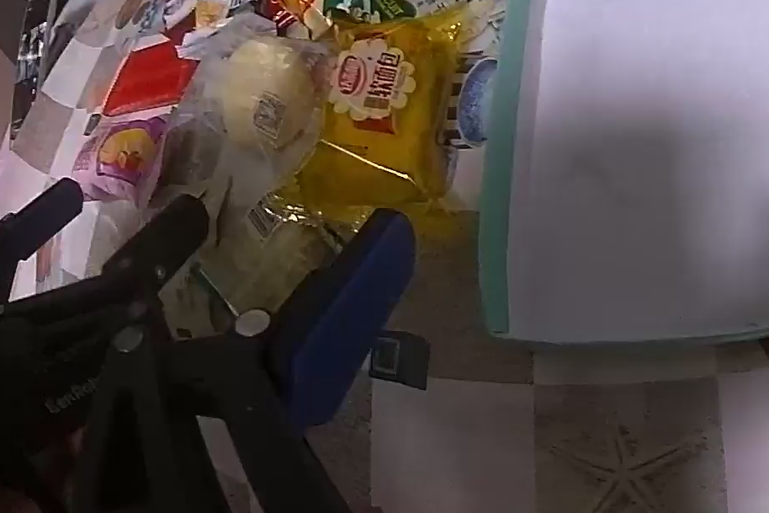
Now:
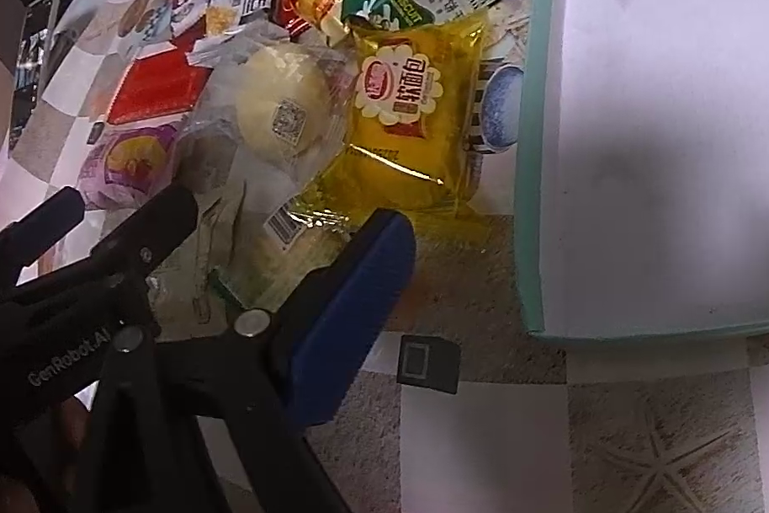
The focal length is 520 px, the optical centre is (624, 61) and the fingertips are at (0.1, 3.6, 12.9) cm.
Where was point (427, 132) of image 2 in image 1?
[398, 128]
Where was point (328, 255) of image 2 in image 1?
[303, 249]
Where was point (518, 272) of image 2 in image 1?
[484, 270]
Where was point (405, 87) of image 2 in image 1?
[378, 82]
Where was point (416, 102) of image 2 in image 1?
[387, 97]
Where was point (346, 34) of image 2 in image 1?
[328, 27]
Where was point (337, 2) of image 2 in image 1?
out of view
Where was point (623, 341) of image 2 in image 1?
[584, 345]
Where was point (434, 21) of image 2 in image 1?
[415, 14]
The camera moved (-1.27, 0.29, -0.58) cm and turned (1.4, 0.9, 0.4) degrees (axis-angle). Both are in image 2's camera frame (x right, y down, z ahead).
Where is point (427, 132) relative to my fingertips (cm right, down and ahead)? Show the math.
Same point in image 1: (398, 128)
Lens distortion: too large to triangulate
Depth ~ 17.0 cm
Right of the camera ~ -6.8 cm
Down from the camera ~ 2.5 cm
Offset = (right, down, depth) - fingertips = (-6.8, 2.5, 17.0) - (0.1, 3.6, 12.9) = (-6.9, -1.1, 4.1) cm
Between the fingers? no
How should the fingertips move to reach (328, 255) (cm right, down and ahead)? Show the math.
Same point in image 1: (303, 249)
Lens distortion: too large to triangulate
Depth ~ 15.9 cm
Right of the camera ~ -10.9 cm
Down from the camera ~ 7.1 cm
Offset = (right, down, depth) - fingertips = (-10.9, 7.1, 15.9) - (0.1, 3.6, 12.9) = (-11.0, 3.5, 3.0) cm
Between the fingers? no
